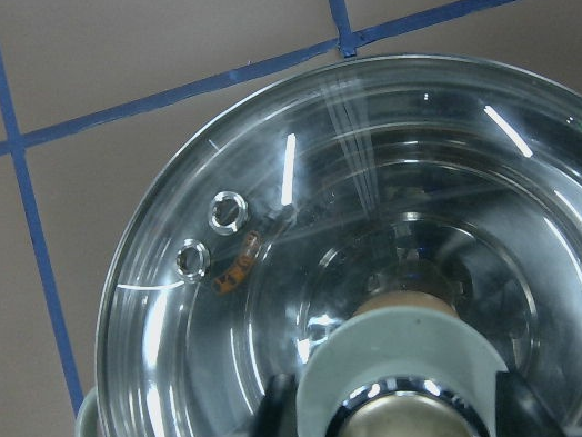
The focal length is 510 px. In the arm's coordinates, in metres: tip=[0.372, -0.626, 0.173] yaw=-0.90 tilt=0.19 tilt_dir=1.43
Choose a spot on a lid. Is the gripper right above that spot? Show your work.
Lid: pixel (357, 165)
Where the gripper would land: (394, 402)
Gap right in the picture ≈ -0.018 m
Gap up in the picture ≈ 0.082 m
Picture right, in the arm's axes = (cos(yaw), sin(yaw)) = (cos(-0.90), sin(-0.90)) = (0.622, -0.783)
Picture up, in the arm's axes = (-sin(yaw), cos(yaw)) = (0.783, 0.622)
Move = gap right × picture right + gap up × picture up = -0.018 × (0.622, -0.783) + 0.082 × (0.783, 0.622) = (0.053, 0.065) m
New position = tip + move = (0.372, -0.626) + (0.053, 0.065) = (0.425, -0.561) m
Length of the move = √(0.053² + 0.065²) = 0.084 m
Lined up (within 0.02 m)? 0.084 ≥ 0.02, so no
